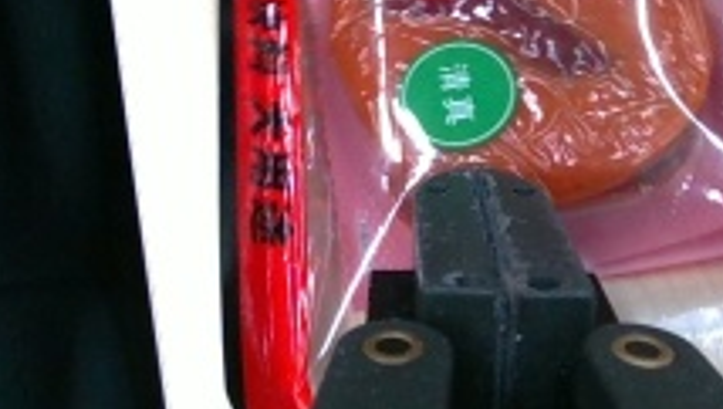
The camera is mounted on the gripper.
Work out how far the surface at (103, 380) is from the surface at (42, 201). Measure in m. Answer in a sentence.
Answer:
The real-world distance between the surface at (103, 380) and the surface at (42, 201) is approximately 0.049 m.
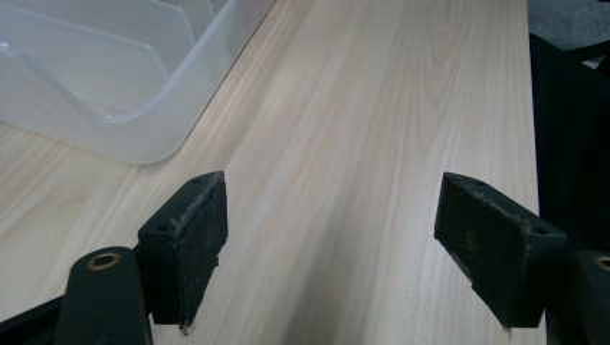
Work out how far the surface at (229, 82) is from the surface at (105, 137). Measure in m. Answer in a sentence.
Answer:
The real-world distance between the surface at (229, 82) and the surface at (105, 137) is approximately 0.091 m.
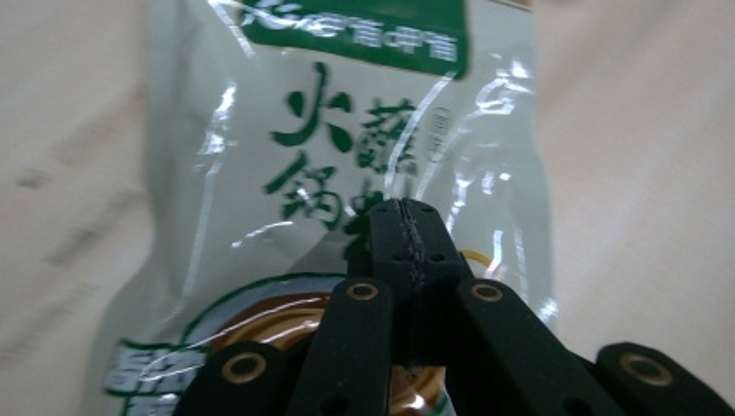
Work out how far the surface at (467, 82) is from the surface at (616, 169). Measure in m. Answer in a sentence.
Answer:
The real-world distance between the surface at (467, 82) and the surface at (616, 169) is approximately 0.063 m.
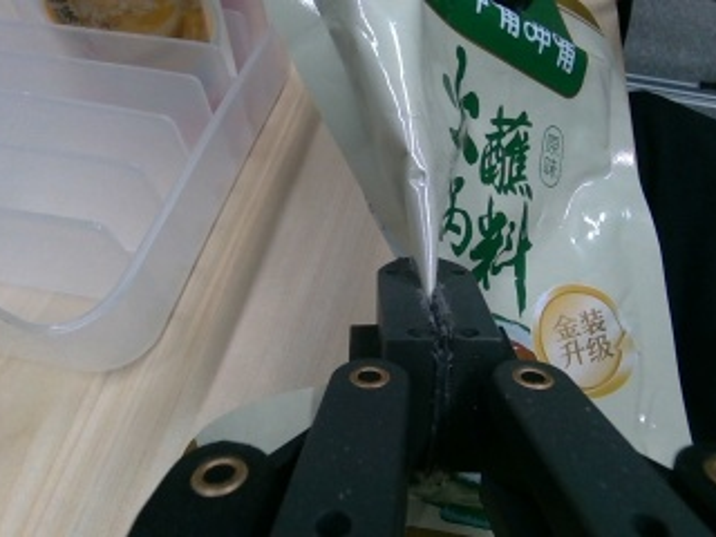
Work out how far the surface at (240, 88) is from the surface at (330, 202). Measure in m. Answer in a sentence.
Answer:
The real-world distance between the surface at (240, 88) and the surface at (330, 202) is approximately 0.067 m.
